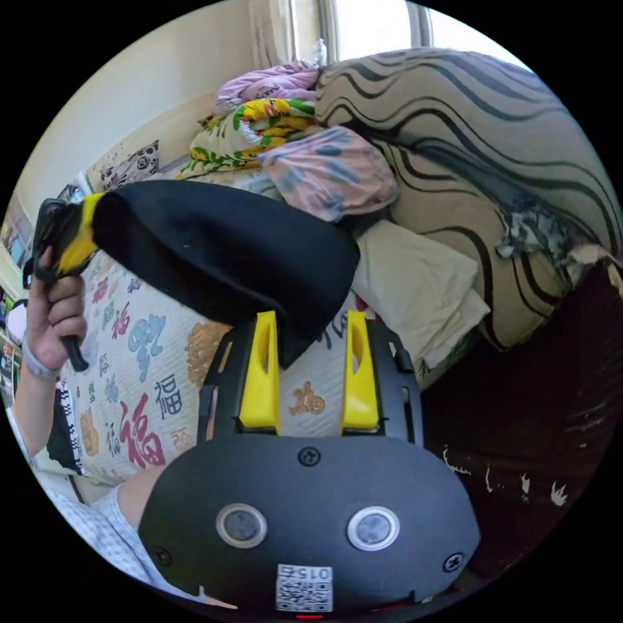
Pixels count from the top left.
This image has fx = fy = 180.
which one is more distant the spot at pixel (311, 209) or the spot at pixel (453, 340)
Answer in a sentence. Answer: When the spot at pixel (311, 209) and the spot at pixel (453, 340) are compared by camera distance, the farther is the spot at pixel (311, 209).
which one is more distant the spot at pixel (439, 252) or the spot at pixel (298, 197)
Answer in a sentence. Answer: When the spot at pixel (439, 252) and the spot at pixel (298, 197) are compared by camera distance, the farther is the spot at pixel (298, 197).
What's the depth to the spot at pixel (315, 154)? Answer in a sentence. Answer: The spot at pixel (315, 154) has a depth from the camera of 505 mm.
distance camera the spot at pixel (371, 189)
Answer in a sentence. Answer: The distance between the lens and the spot at pixel (371, 189) is 547 mm.
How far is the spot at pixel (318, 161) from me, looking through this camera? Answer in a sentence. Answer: The z-distance from the camera to the spot at pixel (318, 161) is 512 mm.
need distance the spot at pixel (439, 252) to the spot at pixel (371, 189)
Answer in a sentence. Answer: The spot at pixel (439, 252) and the spot at pixel (371, 189) are 326 mm apart.
